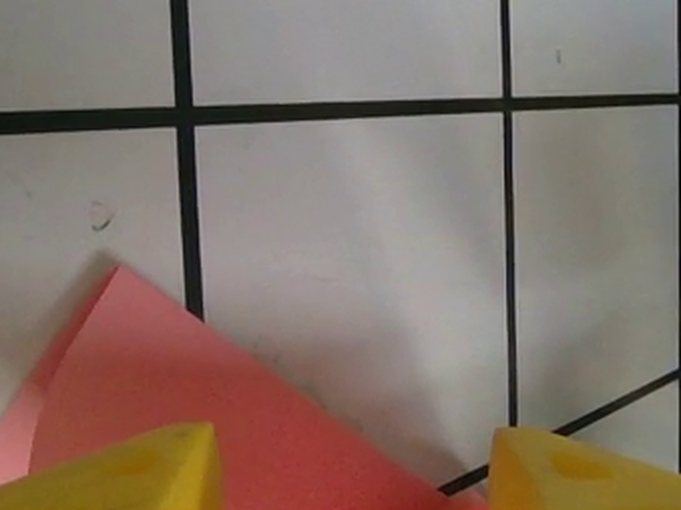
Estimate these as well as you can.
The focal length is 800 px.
### The surface at <382, 197> or the surface at <248, 61>, farther from camera?
The surface at <382, 197>.

### The surface at <517, 464> — depth? In centimetres, please. No need to be exact.
The surface at <517, 464> sits about 8 centimeters away.

### Taking depth into account, what's the distance between the surface at <410, 460> and the surface at <493, 380>? In centimetres, please. No need to be exact.
~3 centimeters

### Quick check: how far is the surface at <382, 197> from the surface at <167, 400>? In centimetres, please. No need to be exact.
I'd say 7 centimeters.

### depth from camera for the surface at <167, 400>
In centimetres, please. No need to be exact.
Somewhere near 16 centimeters.

